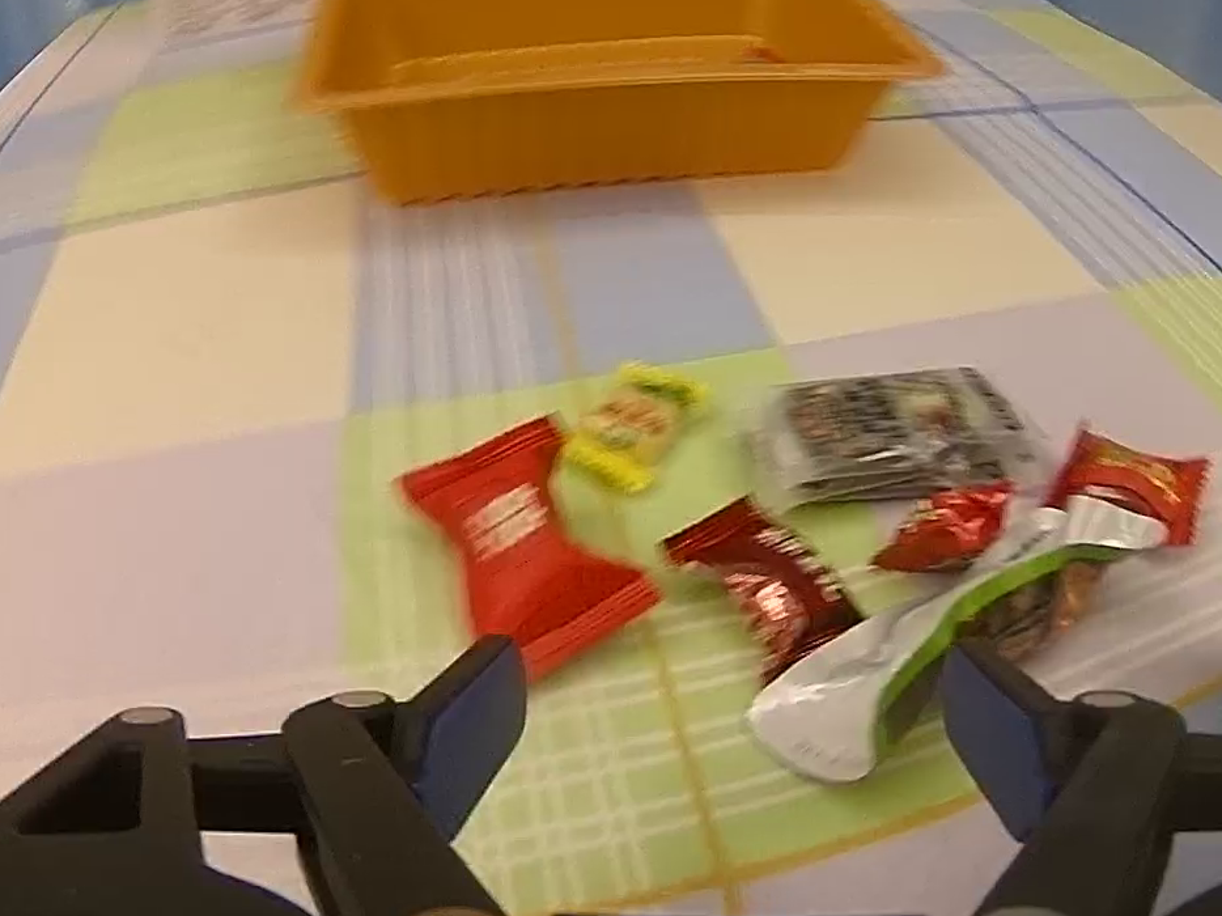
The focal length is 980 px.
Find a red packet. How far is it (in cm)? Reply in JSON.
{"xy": [525, 551], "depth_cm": 23.2}
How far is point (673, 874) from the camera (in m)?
0.195
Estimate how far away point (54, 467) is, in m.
0.270
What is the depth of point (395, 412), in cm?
30.4
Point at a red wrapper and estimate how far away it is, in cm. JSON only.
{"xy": [1131, 486], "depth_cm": 26.8}
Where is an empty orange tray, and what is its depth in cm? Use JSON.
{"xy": [610, 126], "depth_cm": 39.3}
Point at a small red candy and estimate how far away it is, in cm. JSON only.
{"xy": [947, 525], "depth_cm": 25.7}
